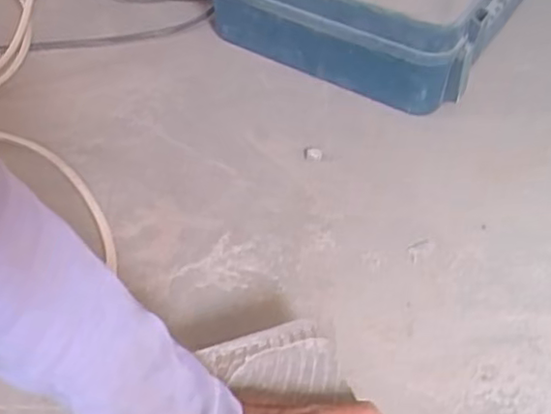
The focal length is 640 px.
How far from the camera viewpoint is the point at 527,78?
755mm

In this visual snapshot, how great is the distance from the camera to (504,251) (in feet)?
1.903

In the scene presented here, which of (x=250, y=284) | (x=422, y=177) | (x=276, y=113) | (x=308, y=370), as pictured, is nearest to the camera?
(x=308, y=370)

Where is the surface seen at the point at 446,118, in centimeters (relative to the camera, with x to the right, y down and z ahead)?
(18.7, -9.8, 70.1)

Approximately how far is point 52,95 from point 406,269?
0.438 metres

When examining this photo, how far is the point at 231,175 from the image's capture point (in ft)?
2.112

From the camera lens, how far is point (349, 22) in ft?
2.181

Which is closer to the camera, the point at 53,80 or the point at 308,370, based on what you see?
the point at 308,370

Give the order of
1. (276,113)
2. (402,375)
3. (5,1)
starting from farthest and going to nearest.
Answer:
(5,1) > (276,113) > (402,375)

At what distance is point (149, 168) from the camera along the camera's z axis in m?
0.651

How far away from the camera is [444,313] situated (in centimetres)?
53.8

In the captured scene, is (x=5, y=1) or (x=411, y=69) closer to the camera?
(x=411, y=69)

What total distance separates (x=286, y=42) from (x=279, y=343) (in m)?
0.402

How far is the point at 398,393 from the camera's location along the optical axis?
0.491 m

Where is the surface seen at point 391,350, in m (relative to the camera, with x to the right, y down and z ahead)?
(0.090, 0.111, 0.514)

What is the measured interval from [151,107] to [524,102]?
422 mm

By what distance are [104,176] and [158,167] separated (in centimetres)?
5.3

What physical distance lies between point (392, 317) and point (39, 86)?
480 millimetres

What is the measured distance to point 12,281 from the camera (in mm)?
287

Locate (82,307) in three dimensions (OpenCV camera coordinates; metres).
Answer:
(-0.093, 0.048, 0.312)

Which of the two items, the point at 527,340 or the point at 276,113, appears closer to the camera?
the point at 527,340

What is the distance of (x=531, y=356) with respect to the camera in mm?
511

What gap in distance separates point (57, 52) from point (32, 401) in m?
0.449
